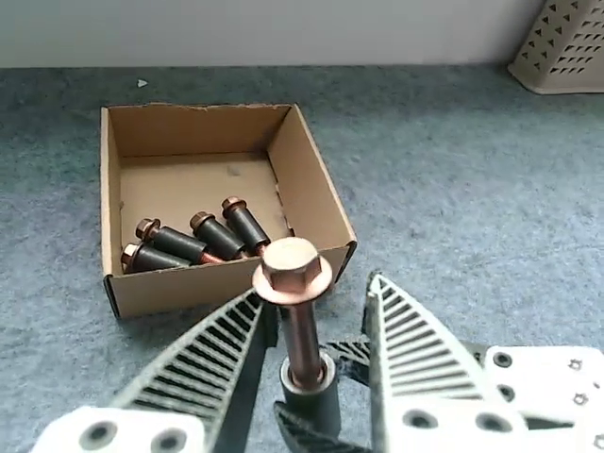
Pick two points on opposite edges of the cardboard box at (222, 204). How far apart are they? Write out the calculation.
True size ≈ 15.1 cm
Endpoints: (101, 213), (337, 196)
Size in the image = √((337 − 101)² + (213 − 196)²) = 237 px
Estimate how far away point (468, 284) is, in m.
0.338
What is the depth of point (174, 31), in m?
0.428
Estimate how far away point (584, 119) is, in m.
0.554
